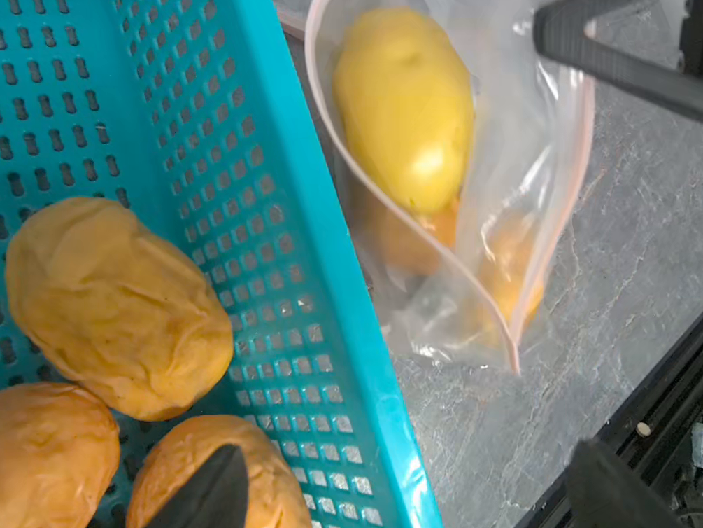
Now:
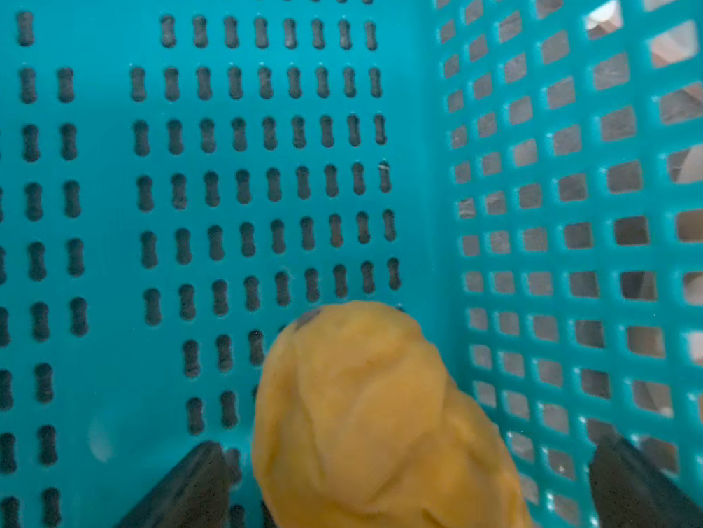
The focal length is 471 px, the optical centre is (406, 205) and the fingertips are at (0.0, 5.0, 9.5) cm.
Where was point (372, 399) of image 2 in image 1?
[74, 233]
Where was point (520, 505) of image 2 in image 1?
[201, 285]
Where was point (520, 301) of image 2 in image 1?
[217, 197]
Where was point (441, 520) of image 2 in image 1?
[134, 289]
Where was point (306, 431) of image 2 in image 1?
[38, 265]
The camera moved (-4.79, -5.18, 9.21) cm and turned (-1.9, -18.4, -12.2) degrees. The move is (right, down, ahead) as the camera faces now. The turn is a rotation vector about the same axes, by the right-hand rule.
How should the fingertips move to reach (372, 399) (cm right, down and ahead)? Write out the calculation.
In image 1: (74, 233)
Lens distortion: small
Corrected for the turn = (74, 233) rotated by (1.9, 18.4, 12.2) degrees = (266, 169)
Disparity in y = 169 − 399 = -230 px
Pixels from centre = 169 − 205 = -36 px
Depth = (focal length × move down − pixels from centre × move ahead) ÷ disparity = (471 × (-5.18) − (-36) × 9.21) ÷ (-230) = (-2439.78 − (-331.56)) ÷ (-230) = -2108.22 ÷ (-230) = 9.2 cm
Right of the camera ≈ -0.6 cm
Down from the camera ≈ 3.5 cm
Offset = (right, down, depth) − fingertips = (-0.6, 3.5, 9.2) − (0.0, 5.0, 9.5) = (-0.6, -1.5, -0.3) cm
Between the fingers? maybe
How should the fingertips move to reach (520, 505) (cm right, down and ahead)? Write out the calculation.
In image 1: (201, 285)
Lens distortion: small
Corrected for the turn = (201, 285) rotated by (1.9, 18.4, 12.2) degrees = (354, 237)
Disparity in y = 237 − 505 = -268 px
Pixels from centre = 237 − 205 = 32 px
Depth = (focal length × move down − pixels from centre × move ahead) ÷ disparity = (471 × (-5.18) − 32 × 9.21) ÷ (-268) = (-2439.78 − 294.72) ÷ (-268) = -2734.5 ÷ (-268) = 10.2 cm
Right of the camera ≈ 2.5 cm
Down from the camera ≈ 6.1 cm
Offset = (right, down, depth) − fingertips = (2.5, 6.1, 10.2) − (0.0, 5.0, 9.5) = (2.5, 1.1, 0.7) cm
Between the fingers? maybe
